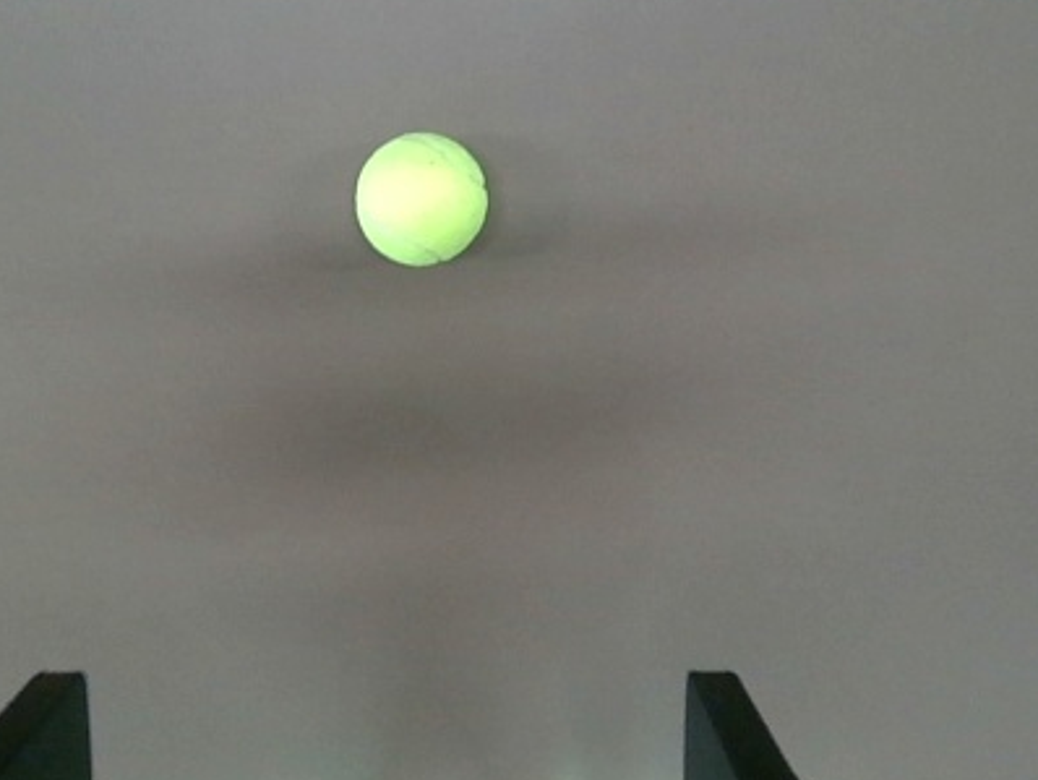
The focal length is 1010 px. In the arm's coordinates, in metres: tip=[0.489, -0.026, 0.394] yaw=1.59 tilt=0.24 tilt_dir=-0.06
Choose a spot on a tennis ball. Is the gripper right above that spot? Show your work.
Tennis ball: pixel (421, 196)
Going straight down, the gripper lands at: (444, 210)
Offset right in the image: about -0.011 m
Offset up in the image: about 0.007 m
Image right, in the arm's axes = (cos(yaw), sin(yaw)) = (cos(1.59), sin(1.59)) = (-0.019, 1.000)
Image up, in the arm's axes = (-sin(yaw), cos(yaw)) = (-1.000, -0.019)
Move = offset right * image right + offset up * image up = -0.011 * (-0.019, 1.000) + 0.007 * (-1.000, -0.019) = (-0.007, -0.011) m
Goal = tip + move = (0.489, -0.026) + (-0.007, -0.011) = (0.482, -0.037) m
Distance to move = sqrt((-0.007)^2 + (-0.011)^2) = 0.013 m
Lined up (within 0.02 m)? 0.013 < 0.02, so yes
